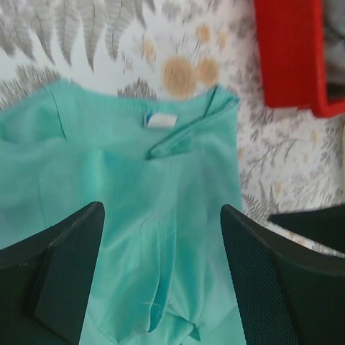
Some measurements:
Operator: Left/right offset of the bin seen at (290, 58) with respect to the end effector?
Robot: Something like 13.9 centimetres to the right.
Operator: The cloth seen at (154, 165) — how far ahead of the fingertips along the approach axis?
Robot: I'd say 8.3 centimetres.
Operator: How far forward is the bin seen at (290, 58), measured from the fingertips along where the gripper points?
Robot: 21.0 centimetres along the approach axis.
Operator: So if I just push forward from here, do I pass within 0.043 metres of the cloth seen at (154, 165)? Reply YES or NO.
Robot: NO
